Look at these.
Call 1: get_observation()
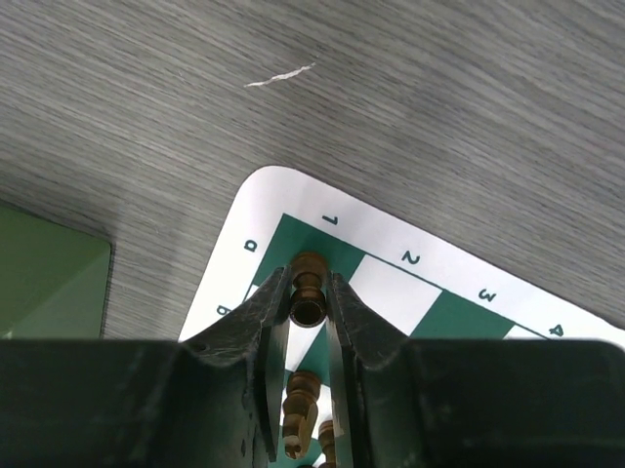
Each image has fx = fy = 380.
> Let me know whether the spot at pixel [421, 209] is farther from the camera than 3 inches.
yes
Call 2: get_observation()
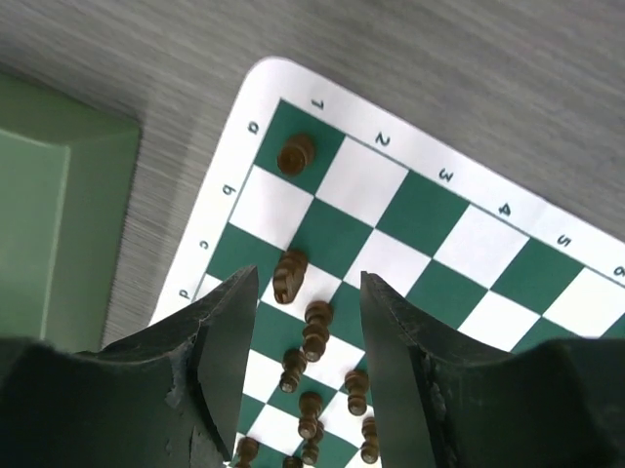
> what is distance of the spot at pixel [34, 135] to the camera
5.7 inches
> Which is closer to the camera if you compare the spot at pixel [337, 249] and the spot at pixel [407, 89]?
the spot at pixel [407, 89]
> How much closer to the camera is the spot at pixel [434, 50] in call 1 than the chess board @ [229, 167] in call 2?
3.1 inches
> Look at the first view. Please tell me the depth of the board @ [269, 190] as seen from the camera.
5.8 inches
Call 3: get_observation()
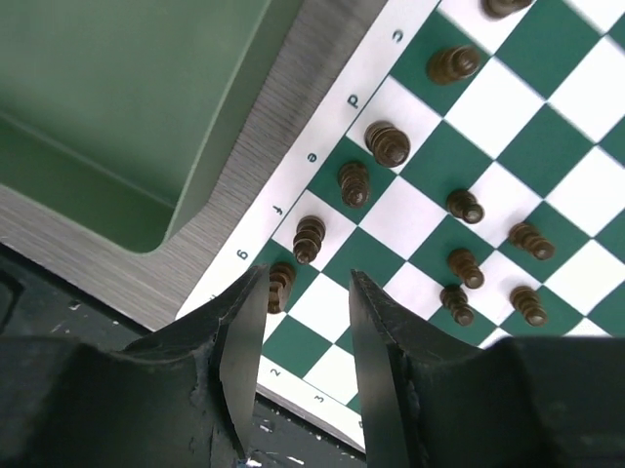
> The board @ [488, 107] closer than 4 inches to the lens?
no
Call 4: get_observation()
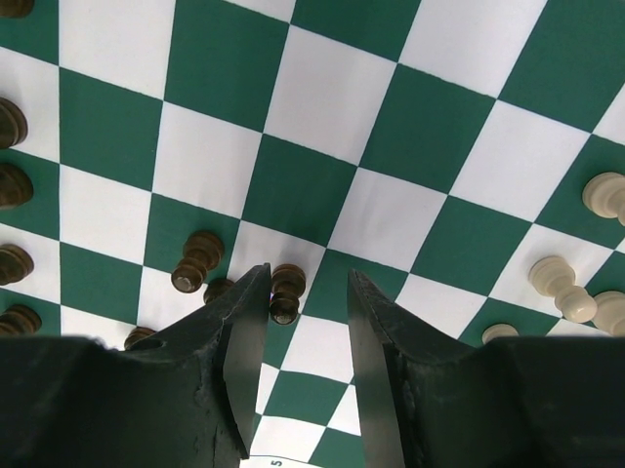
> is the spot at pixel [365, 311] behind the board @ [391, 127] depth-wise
no
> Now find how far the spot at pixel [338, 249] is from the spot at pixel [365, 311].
2.4 inches
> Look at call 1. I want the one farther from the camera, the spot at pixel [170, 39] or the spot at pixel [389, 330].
the spot at pixel [170, 39]
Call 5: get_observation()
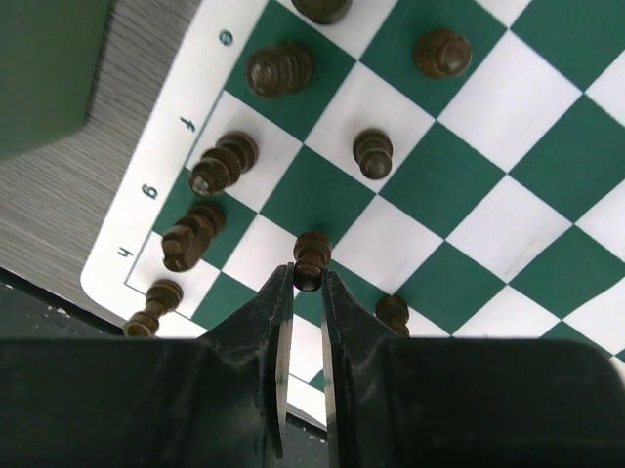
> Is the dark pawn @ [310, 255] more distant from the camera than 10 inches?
no
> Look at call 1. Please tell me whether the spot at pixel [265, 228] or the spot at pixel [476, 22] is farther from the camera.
the spot at pixel [265, 228]
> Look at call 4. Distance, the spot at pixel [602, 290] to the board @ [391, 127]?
4.6 inches
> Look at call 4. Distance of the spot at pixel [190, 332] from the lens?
3.3 inches
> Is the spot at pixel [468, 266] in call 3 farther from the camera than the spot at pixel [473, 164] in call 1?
yes
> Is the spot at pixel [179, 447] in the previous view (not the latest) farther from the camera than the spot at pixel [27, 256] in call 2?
no
